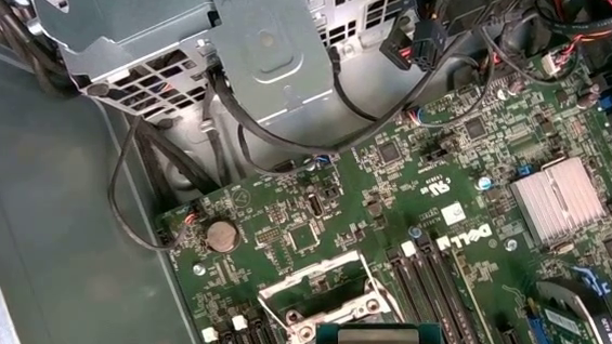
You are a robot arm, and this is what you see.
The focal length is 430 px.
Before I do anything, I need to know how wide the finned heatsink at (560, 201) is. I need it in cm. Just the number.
4.7
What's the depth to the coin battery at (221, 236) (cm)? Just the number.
27.9
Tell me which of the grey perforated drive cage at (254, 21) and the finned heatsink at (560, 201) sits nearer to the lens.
grey perforated drive cage
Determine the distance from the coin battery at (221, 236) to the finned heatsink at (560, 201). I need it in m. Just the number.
0.217
